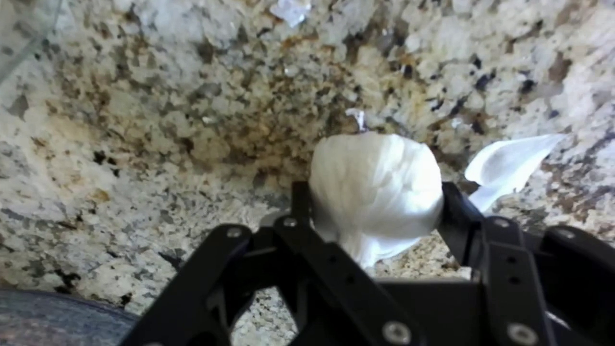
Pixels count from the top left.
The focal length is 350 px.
Can you estimate how wide the large garlic bulb located at (375, 178) actually is? (in centimetres)
=> 5.2
Tell me how far into the scene the large garlic bulb located at (375, 178) sits, measured from the camera. (in centimetres)
=> 13.3
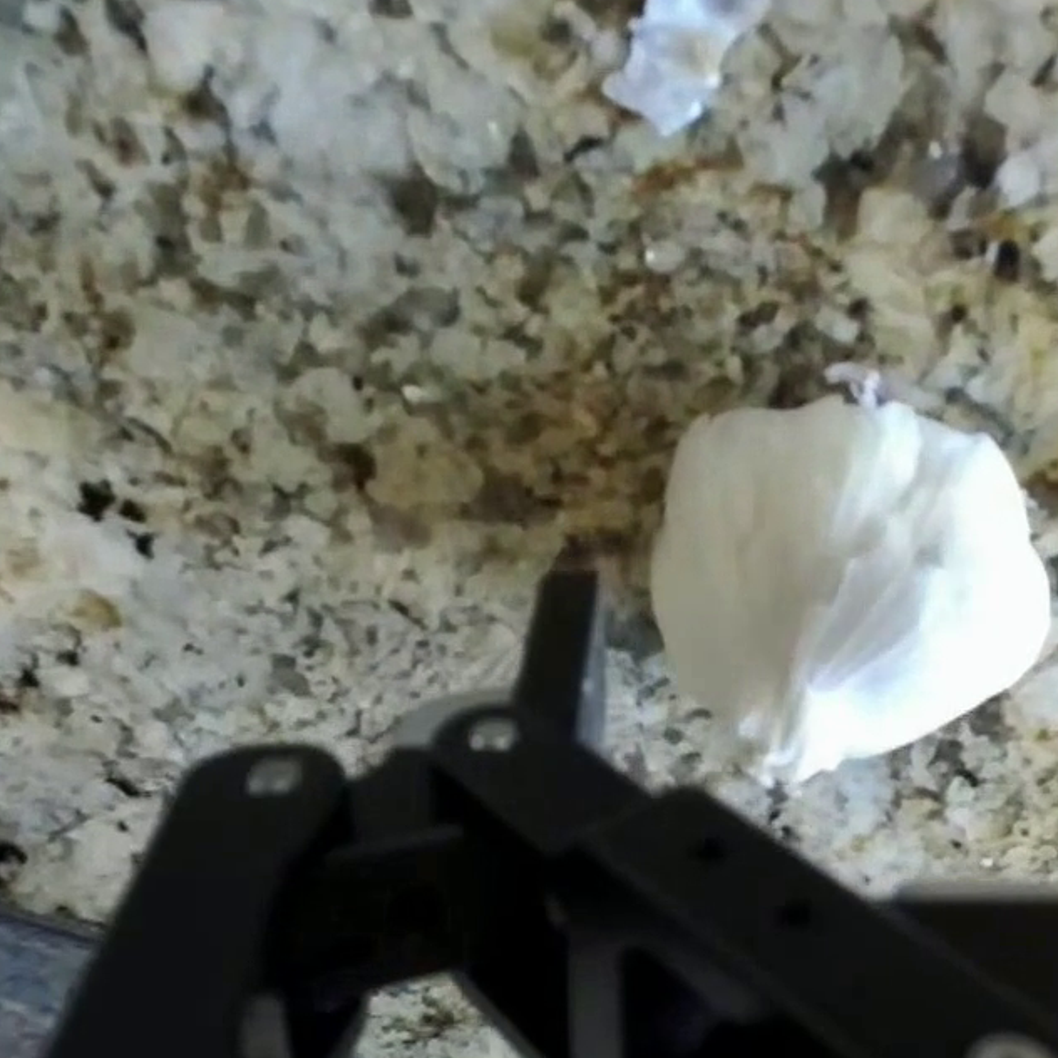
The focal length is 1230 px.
Can you estimate how wide the garlic bulb located at (849, 573) actually is? (in centimetres)
=> 5.6
Tell me how far into the scene the garlic bulb located at (849, 573) sits, measured from the camera. (in centimetres)
=> 16.6
